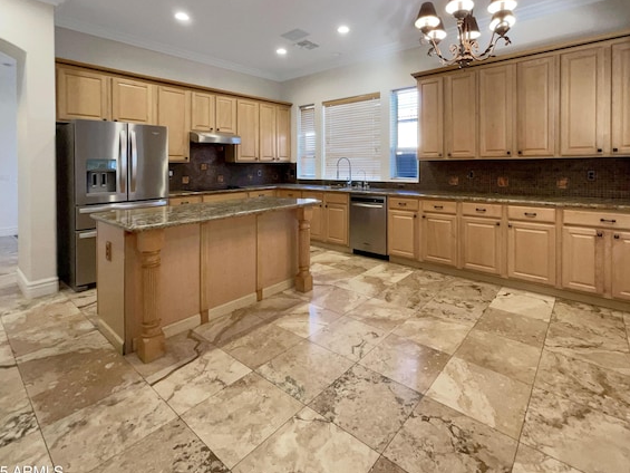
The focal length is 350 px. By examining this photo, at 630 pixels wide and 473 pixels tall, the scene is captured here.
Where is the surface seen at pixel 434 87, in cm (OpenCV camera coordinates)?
(156, -194, 446)

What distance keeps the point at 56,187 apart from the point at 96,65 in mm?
1603

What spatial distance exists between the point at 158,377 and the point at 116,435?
1.66ft

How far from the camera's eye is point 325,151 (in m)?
6.53

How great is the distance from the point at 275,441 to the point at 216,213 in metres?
1.72

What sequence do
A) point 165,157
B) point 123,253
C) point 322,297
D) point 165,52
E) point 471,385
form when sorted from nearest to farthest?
1. point 471,385
2. point 123,253
3. point 322,297
4. point 165,157
5. point 165,52

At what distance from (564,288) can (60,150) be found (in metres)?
5.62

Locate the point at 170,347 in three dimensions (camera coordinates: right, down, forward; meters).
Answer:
(-1.06, 0.82, 2.66)

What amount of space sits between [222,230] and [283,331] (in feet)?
3.35

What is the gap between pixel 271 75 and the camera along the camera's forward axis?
6.81 metres

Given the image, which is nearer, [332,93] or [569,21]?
[569,21]

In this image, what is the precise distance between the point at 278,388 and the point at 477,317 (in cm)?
192

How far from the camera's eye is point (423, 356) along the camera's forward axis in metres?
2.45

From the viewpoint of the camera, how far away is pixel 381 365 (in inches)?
92.8

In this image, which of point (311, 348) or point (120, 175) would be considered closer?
point (311, 348)

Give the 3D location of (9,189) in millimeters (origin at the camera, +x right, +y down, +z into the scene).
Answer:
(-5967, -937, 7137)

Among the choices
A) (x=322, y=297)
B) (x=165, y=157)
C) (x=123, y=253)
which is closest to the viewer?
(x=123, y=253)

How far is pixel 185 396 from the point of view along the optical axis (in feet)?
6.84

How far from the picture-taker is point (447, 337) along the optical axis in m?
2.72

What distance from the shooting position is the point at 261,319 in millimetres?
3111

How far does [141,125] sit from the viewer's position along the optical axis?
13.9 ft

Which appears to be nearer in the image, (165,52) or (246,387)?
(246,387)

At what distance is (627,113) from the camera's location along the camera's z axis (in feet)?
10.4
